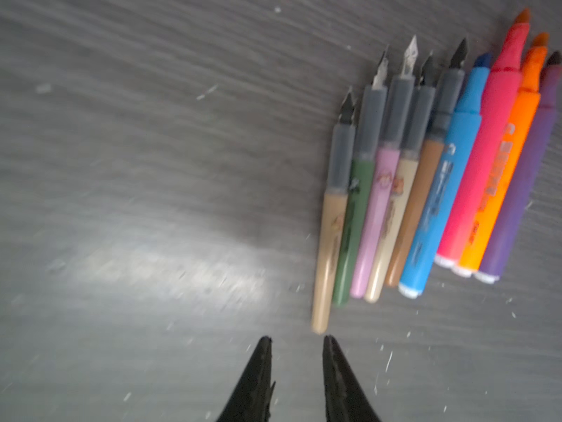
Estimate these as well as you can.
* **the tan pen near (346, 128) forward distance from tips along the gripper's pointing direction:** 5.5cm
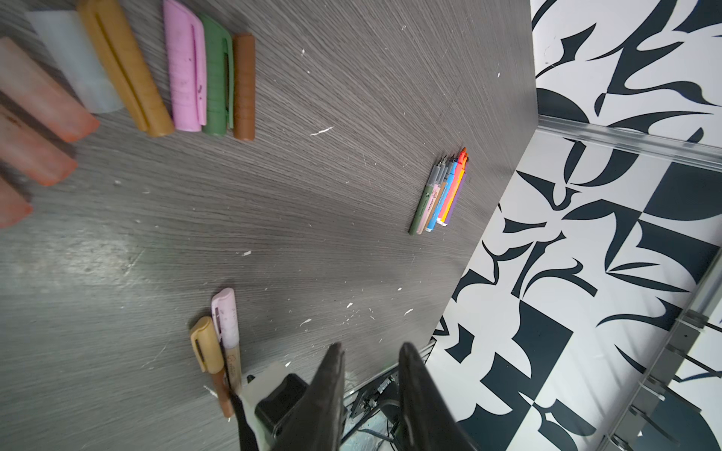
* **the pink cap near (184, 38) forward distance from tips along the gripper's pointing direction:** 9.1cm
